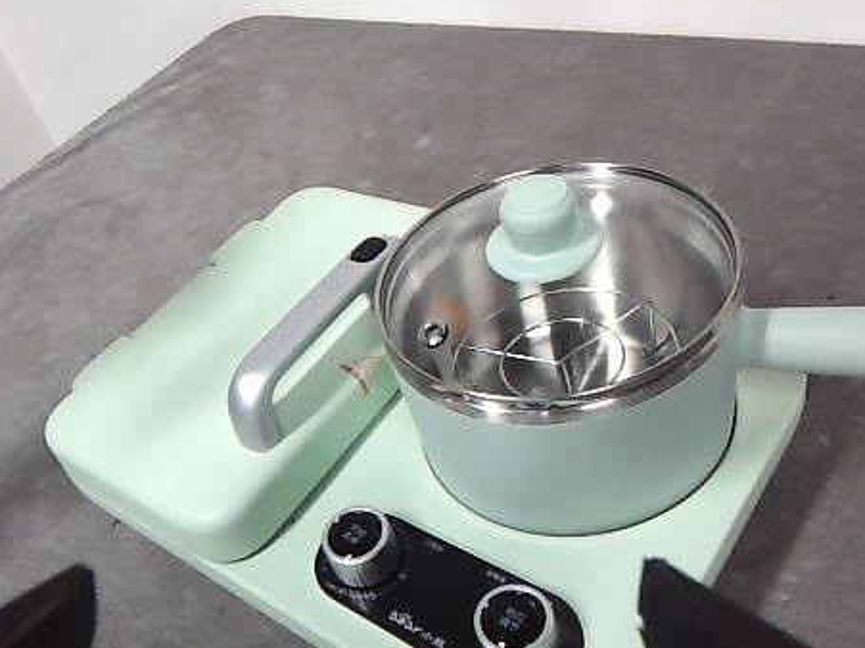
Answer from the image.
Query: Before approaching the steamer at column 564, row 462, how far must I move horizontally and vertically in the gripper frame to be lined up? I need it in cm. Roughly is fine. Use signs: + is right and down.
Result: [+8, +9]
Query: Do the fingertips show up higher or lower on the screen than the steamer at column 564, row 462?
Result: lower
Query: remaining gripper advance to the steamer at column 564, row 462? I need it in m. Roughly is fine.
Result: 0.21
